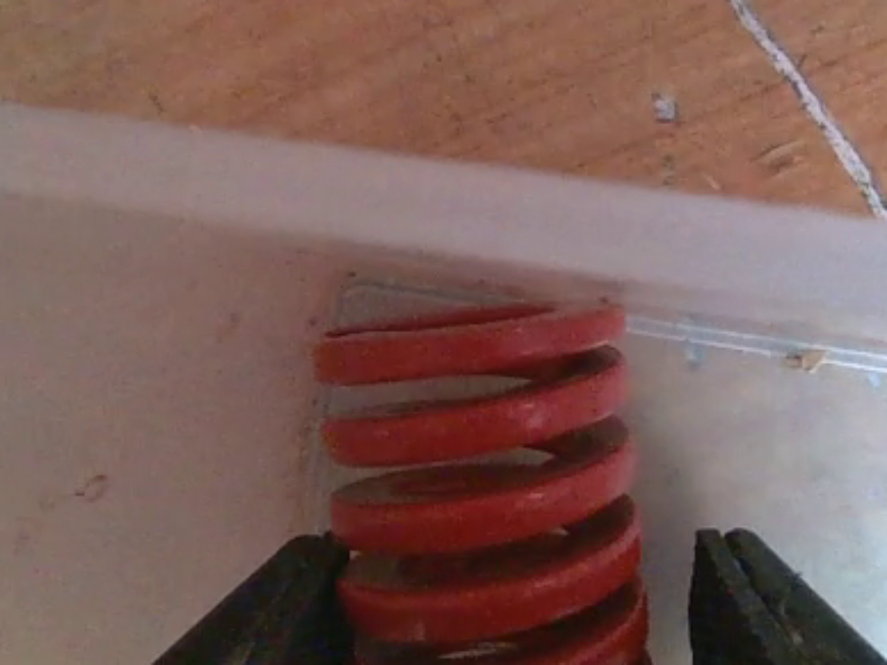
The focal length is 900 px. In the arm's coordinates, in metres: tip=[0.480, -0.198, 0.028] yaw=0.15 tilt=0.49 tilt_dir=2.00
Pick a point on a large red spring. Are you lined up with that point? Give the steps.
Large red spring: at (485, 549)
Going straight down, the gripper lands at: (518, 573)
Error right in the picture ≈ 0.000 m
Error up in the picture ≈ 0.008 m
Picture right, in the arm's axes = (cos(yaw), sin(yaw)) = (cos(0.15), sin(0.15)) = (0.989, 0.149)
Picture up, in the arm's axes = (-sin(yaw), cos(yaw)) = (-0.149, 0.989)
Move = error right × picture right + error up × picture up = 0.000 × (0.989, 0.149) + 0.008 × (-0.149, 0.989) = (-0.001, 0.008) m
New position = tip + move = (0.480, -0.198) + (-0.001, 0.008) = (0.479, -0.190) m
Length of the move = √((-0.001)² + 0.008²) = 0.008 m
Lined up (within 0.02 m)? 0.008 < 0.02, so yes
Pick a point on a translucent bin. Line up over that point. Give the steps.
Translucent bin: at (680, 238)
Going straight down, the gripper lands at: (518, 573)
Error right in the picture ≈ 0.018 m
Error up in the picture ≈ 0.037 m
Picture right, in the arm's axes = (cos(yaw), sin(yaw)) = (cos(0.15), sin(0.15)) = (0.989, 0.149)
Picture up, in the arm's axes = (-sin(yaw), cos(yaw)) = (-0.149, 0.989)
Move = error right × picture right + error up × picture up = 0.018 × (0.989, 0.149) + 0.037 × (-0.149, 0.989) = (0.012, 0.039) m
New position = tip + move = (0.480, -0.198) + (0.012, 0.039) = (0.492, -0.159) m
Length of the move = √(0.012² + 0.039²) = 0.041 m
Lined up before moving (within 0.02 m)? 0.041 ≥ 0.02, so no
